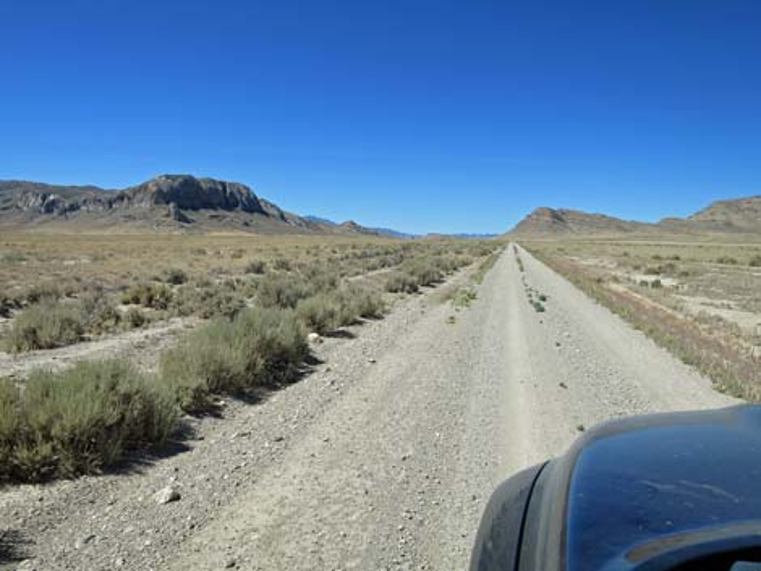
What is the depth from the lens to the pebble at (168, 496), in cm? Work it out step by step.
Edges: (154, 499), (179, 491)
Actual size across the line of sight ≈ 22.7 cm
Apparent size = √((179 - 154)² + (499 - 491)²) = 26 px
Focal length ≈ 480 px
Distance from the camera = focal length × actual size / apparent size = 480 × 22.7 / 26 = 419.1 cm
